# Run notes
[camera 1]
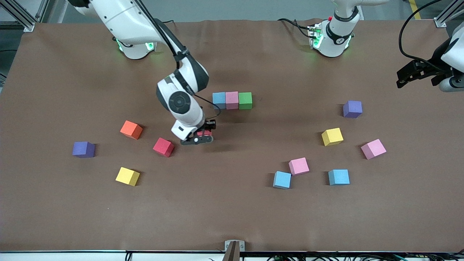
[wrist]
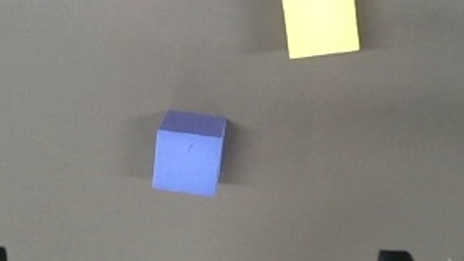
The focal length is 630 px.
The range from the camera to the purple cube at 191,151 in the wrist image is 584 mm.
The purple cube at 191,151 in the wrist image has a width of 63 mm.
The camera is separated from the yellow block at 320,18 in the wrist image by 549 mm.
